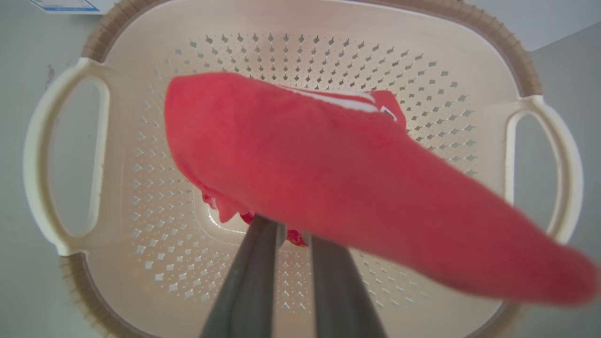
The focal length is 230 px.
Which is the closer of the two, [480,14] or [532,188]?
[480,14]

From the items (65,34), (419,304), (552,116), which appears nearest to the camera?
(552,116)

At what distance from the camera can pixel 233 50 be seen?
20.5cm

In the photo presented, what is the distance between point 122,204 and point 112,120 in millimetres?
60

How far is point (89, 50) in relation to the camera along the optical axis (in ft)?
0.427

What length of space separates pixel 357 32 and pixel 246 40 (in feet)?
0.297

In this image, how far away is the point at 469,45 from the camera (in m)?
0.161

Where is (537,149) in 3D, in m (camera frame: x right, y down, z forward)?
(0.325, -0.018, 0.302)

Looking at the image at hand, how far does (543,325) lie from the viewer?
0.295 metres

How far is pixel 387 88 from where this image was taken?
0.768 ft

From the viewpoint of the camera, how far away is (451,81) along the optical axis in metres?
0.191

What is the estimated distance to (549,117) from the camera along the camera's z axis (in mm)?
139

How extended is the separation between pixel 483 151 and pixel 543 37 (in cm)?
18.6

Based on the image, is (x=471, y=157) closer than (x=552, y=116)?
No

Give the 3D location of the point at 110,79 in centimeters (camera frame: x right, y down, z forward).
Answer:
(-12.6, -5.5, 14.9)

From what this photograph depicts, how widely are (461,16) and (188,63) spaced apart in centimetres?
21.1

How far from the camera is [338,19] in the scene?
167 millimetres

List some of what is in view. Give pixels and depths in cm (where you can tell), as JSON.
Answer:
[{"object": "red cloth", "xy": [304, 160]}, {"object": "basket", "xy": [328, 51], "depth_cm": 20.1}]
